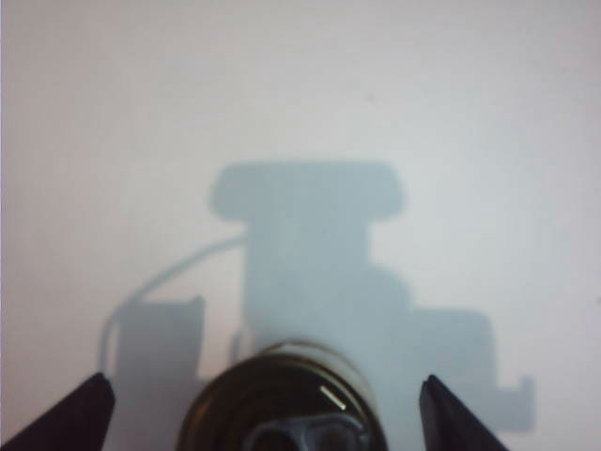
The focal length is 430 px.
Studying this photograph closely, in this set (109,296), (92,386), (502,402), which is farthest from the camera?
(109,296)

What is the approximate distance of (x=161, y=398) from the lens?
0.179 m

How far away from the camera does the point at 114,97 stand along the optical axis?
0.208 meters

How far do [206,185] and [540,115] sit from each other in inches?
5.95

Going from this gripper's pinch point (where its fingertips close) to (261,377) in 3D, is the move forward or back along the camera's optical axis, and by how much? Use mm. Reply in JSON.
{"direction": "forward", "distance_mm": 44}

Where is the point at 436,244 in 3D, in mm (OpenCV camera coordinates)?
(55, 9, 181)

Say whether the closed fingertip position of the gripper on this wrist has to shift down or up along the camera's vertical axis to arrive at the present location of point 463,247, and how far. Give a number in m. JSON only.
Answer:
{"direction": "up", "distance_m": 0.027}

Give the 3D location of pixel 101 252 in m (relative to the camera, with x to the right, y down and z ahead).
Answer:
(-0.092, 0.013, 0.194)

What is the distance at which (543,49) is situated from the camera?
0.632ft

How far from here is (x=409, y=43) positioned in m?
0.199

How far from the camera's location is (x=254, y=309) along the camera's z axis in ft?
0.600

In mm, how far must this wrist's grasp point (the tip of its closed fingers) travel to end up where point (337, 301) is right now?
88

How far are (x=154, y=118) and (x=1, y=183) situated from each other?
0.080 metres

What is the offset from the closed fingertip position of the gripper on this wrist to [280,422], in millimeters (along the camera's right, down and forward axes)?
(1, 26, 41)

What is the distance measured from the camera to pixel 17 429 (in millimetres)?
182

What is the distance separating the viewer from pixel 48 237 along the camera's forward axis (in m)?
0.197

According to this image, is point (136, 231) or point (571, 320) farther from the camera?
point (136, 231)

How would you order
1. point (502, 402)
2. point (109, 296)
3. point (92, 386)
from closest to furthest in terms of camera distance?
point (92, 386) < point (502, 402) < point (109, 296)

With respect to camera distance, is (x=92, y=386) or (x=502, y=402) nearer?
(x=92, y=386)

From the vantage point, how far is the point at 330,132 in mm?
195

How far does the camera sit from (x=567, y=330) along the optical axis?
6.70 inches

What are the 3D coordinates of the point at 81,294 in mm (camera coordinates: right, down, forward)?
(-100, 31, 191)

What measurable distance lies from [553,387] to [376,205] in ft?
0.326

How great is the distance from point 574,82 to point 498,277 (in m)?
0.094

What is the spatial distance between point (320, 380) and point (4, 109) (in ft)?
0.664

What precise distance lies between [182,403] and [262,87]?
14.4 cm
